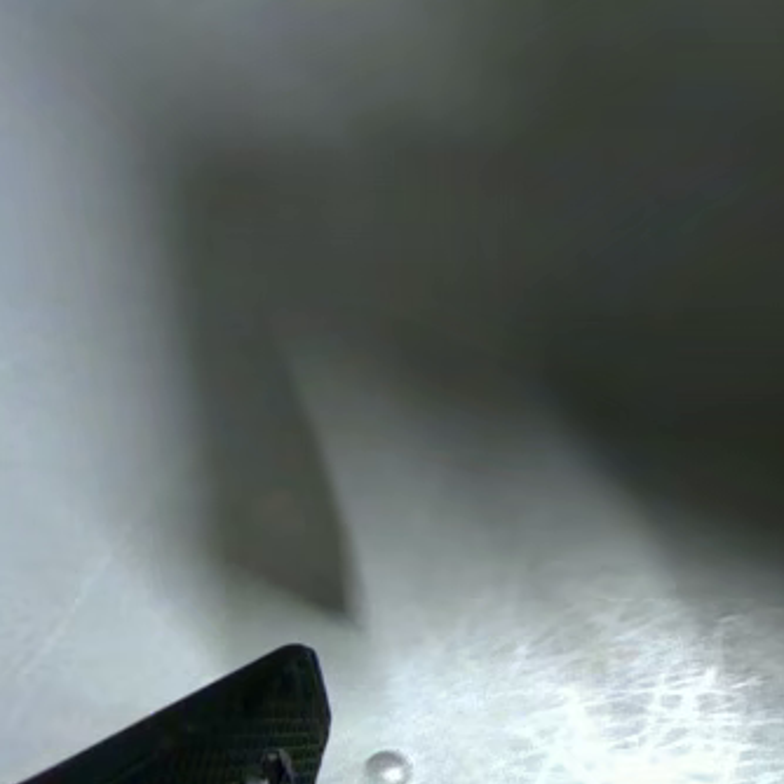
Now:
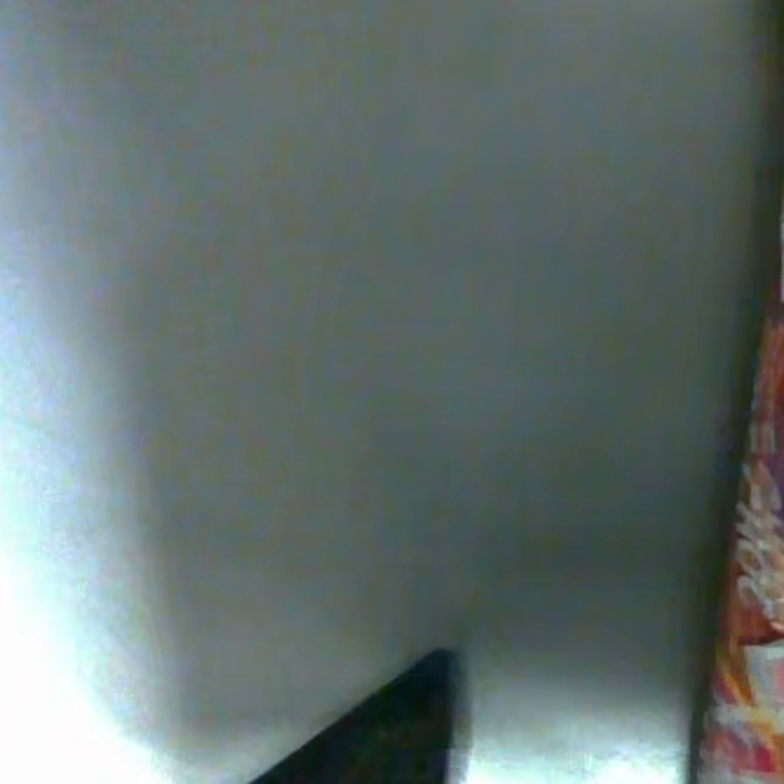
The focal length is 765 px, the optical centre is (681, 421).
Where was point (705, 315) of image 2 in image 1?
out of view
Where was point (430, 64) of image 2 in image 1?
out of view
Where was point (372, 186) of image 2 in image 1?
[632, 59]
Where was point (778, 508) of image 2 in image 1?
out of view
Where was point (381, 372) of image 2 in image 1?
[625, 243]
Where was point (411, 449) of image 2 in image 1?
[646, 320]
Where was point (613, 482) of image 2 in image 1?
out of view
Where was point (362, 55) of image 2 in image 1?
out of view
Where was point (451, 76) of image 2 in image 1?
out of view
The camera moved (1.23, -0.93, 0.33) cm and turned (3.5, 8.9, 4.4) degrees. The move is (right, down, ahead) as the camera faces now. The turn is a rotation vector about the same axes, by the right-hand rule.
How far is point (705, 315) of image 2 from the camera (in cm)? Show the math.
Same point in image 1: out of view, so can't triangulate
Depth by eye: about 9.4 cm
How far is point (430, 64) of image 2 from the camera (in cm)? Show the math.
Same point in image 1: out of view, so can't triangulate
Depth by eye: about 8.5 cm
